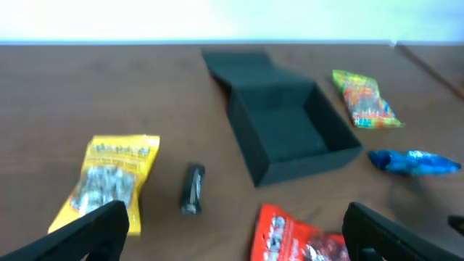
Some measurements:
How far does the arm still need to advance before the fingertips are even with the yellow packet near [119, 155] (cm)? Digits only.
24.8
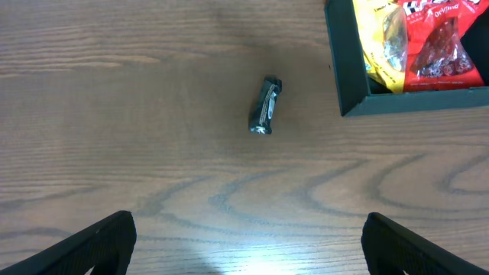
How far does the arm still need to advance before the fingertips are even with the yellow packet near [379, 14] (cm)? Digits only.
28.0
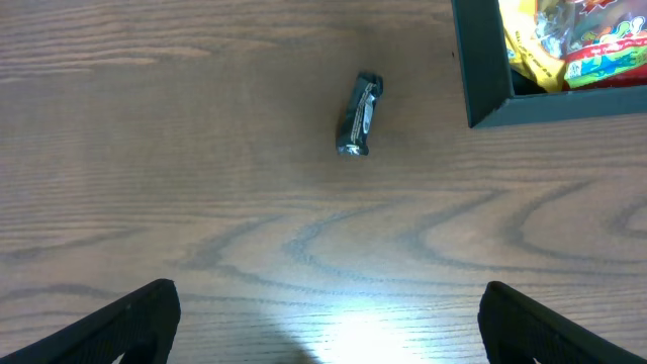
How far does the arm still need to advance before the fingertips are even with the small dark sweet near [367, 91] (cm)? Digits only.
24.8
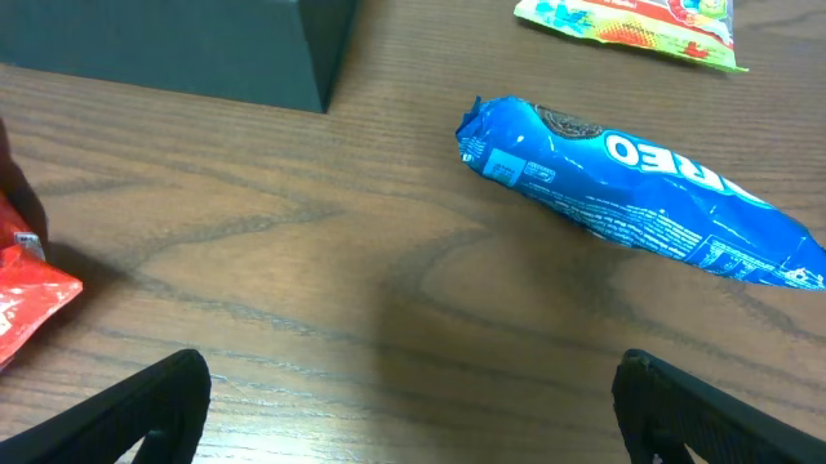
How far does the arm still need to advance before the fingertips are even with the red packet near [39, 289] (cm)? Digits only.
7.2
